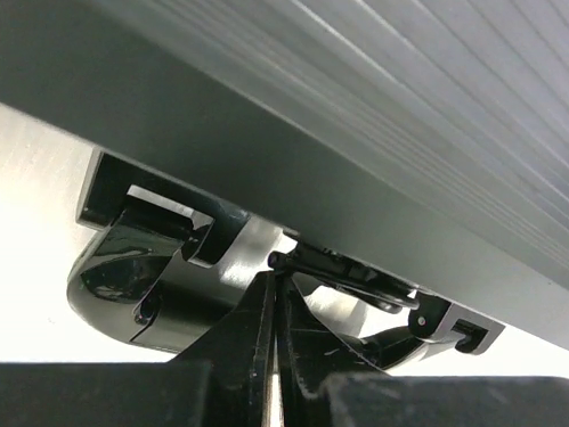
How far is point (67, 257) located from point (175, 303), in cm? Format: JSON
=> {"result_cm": 3.6}
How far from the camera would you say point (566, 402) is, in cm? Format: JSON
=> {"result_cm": 3.2}
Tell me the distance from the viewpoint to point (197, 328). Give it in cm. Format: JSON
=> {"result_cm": 14.6}
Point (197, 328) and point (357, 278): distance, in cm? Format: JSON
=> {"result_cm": 5.5}
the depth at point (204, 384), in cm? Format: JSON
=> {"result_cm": 3.5}
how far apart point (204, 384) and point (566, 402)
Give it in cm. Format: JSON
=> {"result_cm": 2.7}
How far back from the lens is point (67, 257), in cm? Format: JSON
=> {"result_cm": 13.4}
